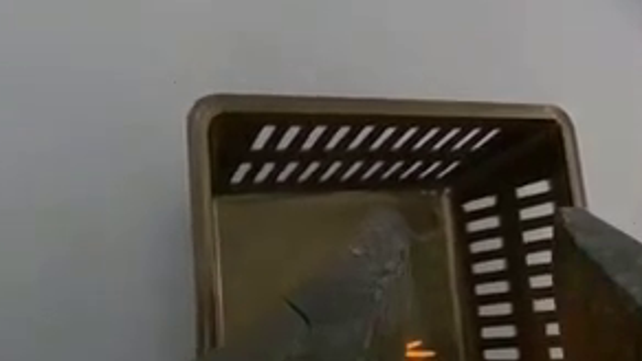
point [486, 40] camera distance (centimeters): 26.8
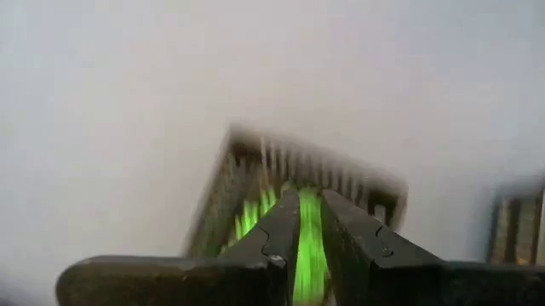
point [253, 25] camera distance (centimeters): 22.4
